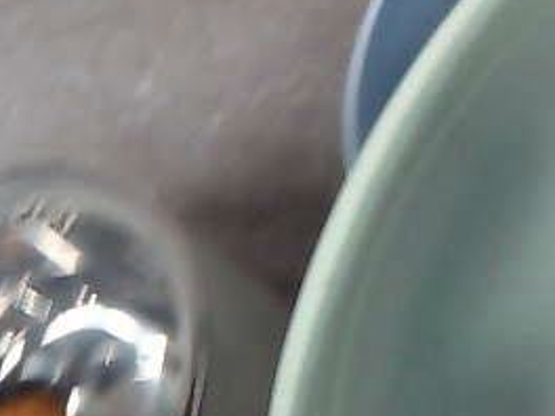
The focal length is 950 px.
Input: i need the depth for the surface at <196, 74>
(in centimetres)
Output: Along the camera's viewing axis, the surface at <196, 74> is 64.5 cm out.
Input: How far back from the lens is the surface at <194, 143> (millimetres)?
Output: The distance from the camera to the surface at <194, 143> is 612 mm.
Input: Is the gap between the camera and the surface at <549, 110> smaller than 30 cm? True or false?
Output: True.
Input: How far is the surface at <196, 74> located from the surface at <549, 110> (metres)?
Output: The real-world distance between the surface at <196, 74> and the surface at <549, 110> is approximately 0.520 m.
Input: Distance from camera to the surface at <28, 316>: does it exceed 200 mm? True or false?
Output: True.
